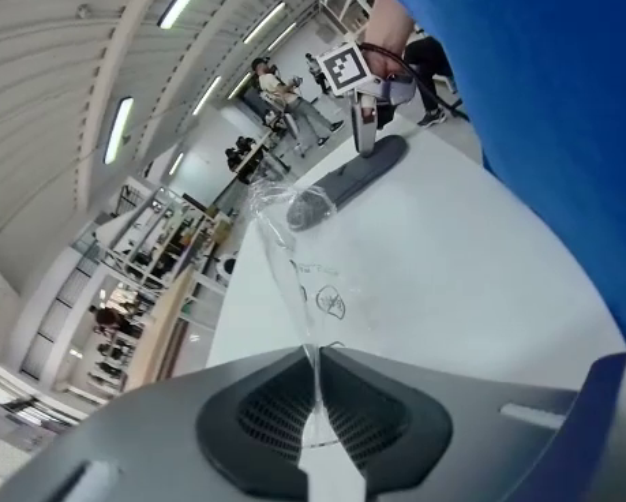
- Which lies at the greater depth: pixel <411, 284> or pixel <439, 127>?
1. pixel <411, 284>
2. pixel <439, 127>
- 2. pixel <439, 127>
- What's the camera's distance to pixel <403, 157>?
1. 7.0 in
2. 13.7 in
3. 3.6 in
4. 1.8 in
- 2. 13.7 in
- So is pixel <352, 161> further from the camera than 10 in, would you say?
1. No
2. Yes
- 2. Yes
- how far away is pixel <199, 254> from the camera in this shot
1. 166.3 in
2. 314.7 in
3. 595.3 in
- 1. 166.3 in
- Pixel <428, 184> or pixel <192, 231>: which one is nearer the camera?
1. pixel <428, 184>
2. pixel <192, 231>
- 1. pixel <428, 184>
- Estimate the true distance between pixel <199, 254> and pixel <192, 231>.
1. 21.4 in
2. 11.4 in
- 1. 21.4 in
